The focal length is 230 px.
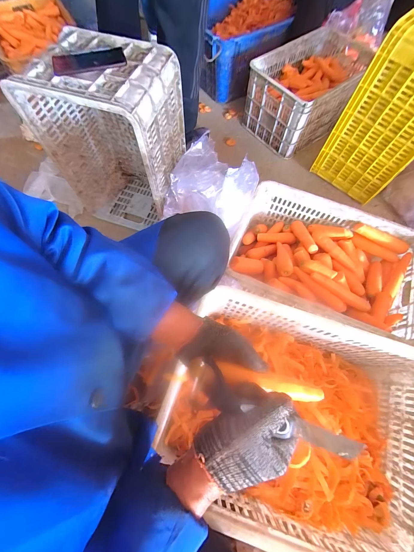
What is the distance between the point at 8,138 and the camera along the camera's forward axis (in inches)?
44.69

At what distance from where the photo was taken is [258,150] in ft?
3.941

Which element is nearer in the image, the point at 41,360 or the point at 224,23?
the point at 41,360

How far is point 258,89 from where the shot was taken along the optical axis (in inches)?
40.07

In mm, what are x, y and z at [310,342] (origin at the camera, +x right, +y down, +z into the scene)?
(318, 205, 714)

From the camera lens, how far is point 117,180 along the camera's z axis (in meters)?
1.038

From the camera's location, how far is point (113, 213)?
0.990 meters

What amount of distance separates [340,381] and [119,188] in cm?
109.3

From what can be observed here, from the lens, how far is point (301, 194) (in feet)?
2.397

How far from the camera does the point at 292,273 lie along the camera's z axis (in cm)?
70.2

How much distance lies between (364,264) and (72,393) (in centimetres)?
84.3

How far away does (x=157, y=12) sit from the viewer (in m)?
0.723

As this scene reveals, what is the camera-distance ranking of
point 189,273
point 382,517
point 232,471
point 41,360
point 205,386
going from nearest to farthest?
point 41,360
point 232,471
point 205,386
point 189,273
point 382,517

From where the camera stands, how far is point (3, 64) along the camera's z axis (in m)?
1.228

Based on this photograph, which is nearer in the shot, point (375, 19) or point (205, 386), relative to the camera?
point (205, 386)

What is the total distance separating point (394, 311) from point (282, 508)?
0.578 m

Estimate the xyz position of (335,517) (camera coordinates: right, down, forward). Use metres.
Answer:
(0.274, 0.515, 0.495)

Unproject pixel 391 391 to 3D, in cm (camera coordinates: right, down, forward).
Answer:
(53.4, 33.5, 67.3)

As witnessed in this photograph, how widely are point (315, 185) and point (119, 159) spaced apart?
91.9 cm

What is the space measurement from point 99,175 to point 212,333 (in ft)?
2.885

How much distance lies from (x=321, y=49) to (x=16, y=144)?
1.560 meters

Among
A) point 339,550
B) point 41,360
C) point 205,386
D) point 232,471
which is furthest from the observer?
point 339,550

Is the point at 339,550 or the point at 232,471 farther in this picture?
the point at 339,550
